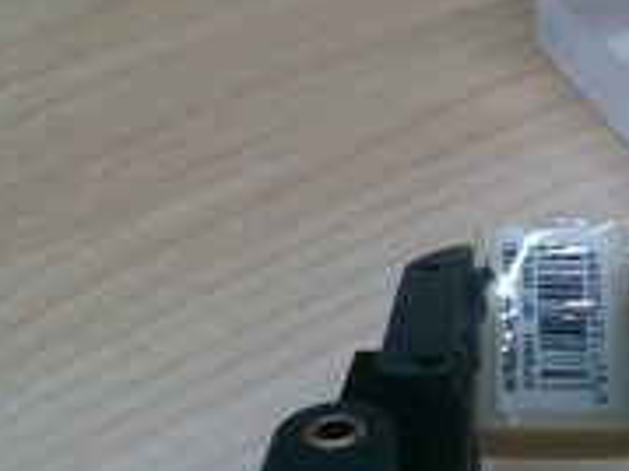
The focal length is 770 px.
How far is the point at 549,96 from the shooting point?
0.19m

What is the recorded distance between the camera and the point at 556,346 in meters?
0.09

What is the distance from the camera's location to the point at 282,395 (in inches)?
5.93

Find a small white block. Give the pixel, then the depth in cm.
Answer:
(563, 349), 9.3 cm

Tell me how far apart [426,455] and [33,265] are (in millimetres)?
128

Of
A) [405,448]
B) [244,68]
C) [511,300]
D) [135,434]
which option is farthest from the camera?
[244,68]

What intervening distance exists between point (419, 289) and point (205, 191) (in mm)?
104

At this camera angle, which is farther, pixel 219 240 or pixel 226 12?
pixel 226 12

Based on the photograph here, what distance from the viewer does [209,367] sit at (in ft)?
0.52

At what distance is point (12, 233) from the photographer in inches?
7.47

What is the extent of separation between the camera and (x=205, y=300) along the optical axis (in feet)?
0.55

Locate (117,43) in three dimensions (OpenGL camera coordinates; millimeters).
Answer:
(-53, 53, -232)

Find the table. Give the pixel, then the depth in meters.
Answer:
(57, 110), 0.216 meters

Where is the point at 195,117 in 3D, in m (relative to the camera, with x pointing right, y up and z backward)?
(-0.029, 0.030, -0.207)

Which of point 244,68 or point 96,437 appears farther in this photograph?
point 244,68

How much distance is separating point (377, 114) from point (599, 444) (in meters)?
0.12

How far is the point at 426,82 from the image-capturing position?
20.3 centimetres

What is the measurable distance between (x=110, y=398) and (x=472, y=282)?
87mm

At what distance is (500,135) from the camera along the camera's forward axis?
18.6 cm
